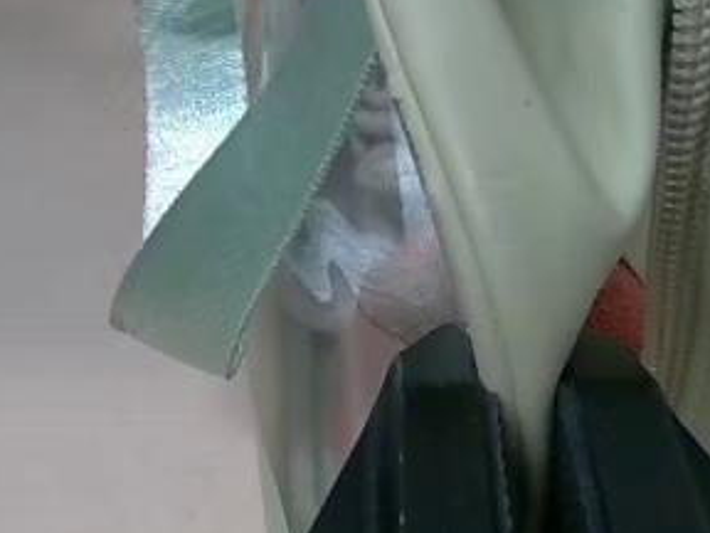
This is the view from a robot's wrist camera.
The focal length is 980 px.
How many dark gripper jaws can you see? Two
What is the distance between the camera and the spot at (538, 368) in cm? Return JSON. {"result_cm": 7.7}
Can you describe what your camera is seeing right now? My dark gripper jaws are closed around a fold of pale, smooth material, with a green ribbon-like loop and a clear plastic section on the left and a zipper on the right, against a pale surface.
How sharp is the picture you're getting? It is rather soft and low in detail, with some blurry areas.
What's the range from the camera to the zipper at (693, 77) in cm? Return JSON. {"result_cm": 7.9}
